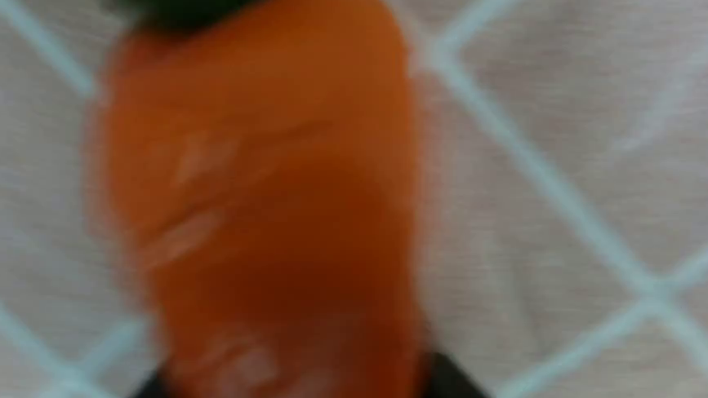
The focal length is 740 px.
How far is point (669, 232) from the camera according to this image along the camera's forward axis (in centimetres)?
11.1

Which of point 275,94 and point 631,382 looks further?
point 631,382

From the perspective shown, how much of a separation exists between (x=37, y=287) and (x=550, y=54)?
0.081 metres

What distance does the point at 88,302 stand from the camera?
0.360 ft

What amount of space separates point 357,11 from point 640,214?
53 millimetres

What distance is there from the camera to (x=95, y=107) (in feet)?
0.329

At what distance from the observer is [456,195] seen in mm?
107

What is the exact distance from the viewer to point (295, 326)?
0.082 m

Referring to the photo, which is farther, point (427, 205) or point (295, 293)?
point (427, 205)

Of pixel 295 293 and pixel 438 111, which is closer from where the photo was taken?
pixel 295 293

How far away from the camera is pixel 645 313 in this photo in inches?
4.51

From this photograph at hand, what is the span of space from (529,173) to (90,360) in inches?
2.85

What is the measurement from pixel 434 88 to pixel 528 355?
0.146 ft

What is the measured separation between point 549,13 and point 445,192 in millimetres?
27

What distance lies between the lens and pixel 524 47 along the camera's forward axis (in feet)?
0.333

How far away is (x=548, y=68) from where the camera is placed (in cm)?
10.2

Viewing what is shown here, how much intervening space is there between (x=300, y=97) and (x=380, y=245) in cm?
1.9

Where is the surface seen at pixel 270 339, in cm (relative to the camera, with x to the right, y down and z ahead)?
(-0.9, 1.6, 8.2)

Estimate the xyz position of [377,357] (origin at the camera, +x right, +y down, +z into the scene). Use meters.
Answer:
(0.003, 0.018, 0.085)

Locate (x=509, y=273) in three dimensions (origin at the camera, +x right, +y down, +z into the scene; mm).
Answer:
(23, 11, 112)

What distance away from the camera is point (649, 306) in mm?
114
